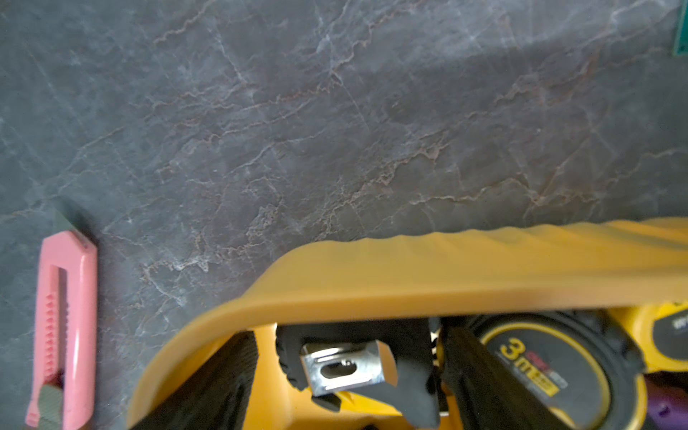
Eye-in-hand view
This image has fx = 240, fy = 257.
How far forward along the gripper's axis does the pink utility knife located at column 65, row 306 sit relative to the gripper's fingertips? That'd be 1.0in.
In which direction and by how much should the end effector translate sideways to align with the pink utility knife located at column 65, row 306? From here, 5.5in to the left.
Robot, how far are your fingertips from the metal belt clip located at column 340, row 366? Something like 0.4in.
